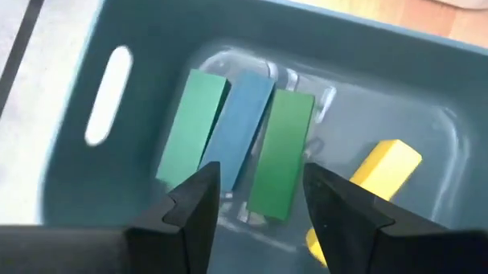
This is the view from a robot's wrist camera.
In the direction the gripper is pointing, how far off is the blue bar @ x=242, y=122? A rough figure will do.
Roughly 6 centimeters.

